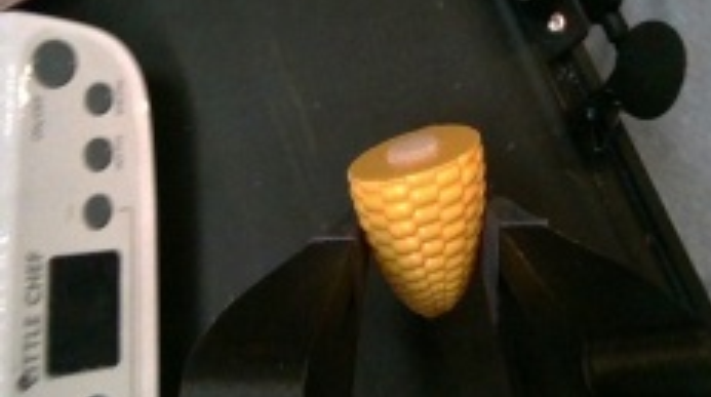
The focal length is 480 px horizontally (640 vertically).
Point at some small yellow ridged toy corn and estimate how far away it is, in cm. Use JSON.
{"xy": [420, 195], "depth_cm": 11.6}
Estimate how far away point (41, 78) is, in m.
0.160
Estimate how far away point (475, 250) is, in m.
0.129
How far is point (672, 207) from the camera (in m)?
0.328
